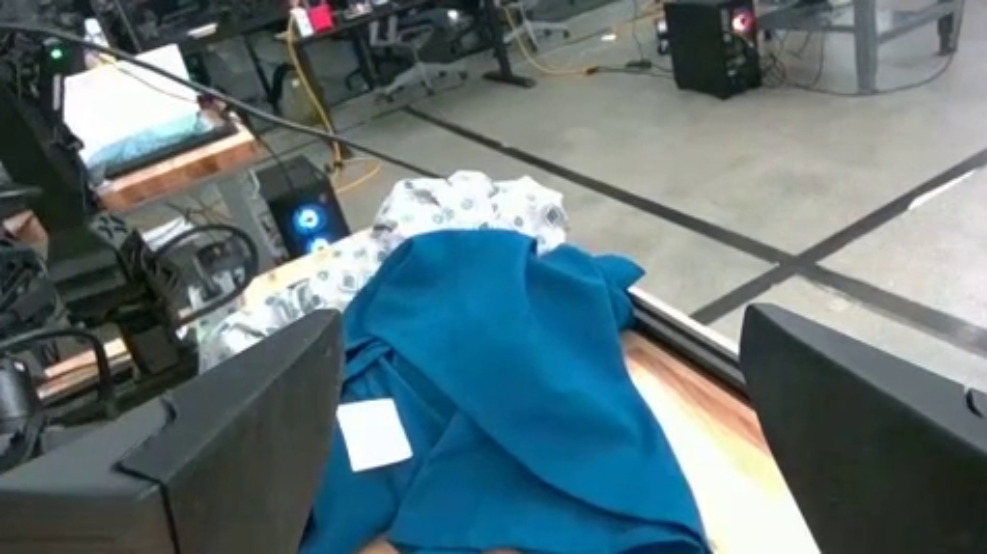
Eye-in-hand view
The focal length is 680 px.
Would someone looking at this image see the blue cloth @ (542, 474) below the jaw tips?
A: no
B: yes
B
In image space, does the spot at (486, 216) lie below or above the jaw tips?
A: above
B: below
A
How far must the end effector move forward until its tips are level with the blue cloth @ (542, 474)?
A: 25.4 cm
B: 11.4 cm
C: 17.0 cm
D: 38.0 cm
A
